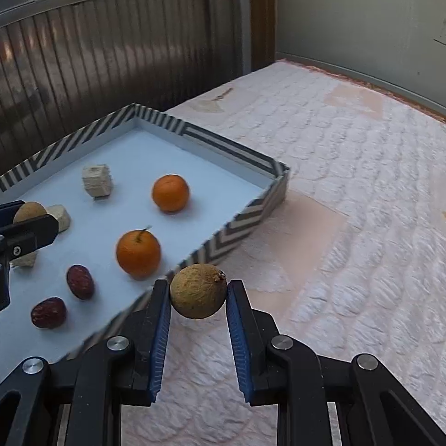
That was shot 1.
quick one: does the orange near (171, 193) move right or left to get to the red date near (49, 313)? left
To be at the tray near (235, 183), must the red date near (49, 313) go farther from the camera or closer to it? farther
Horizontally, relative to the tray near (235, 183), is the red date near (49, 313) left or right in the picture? left
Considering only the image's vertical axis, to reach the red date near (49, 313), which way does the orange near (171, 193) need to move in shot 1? down
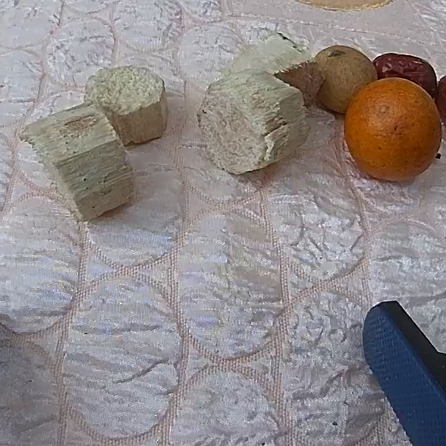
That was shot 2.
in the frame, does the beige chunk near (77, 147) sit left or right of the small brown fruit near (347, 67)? left
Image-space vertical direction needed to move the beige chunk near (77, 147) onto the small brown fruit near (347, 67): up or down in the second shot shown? up
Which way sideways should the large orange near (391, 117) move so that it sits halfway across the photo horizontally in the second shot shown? left
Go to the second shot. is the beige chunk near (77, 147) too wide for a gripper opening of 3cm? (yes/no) no
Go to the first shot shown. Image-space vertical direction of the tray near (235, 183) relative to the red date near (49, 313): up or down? up
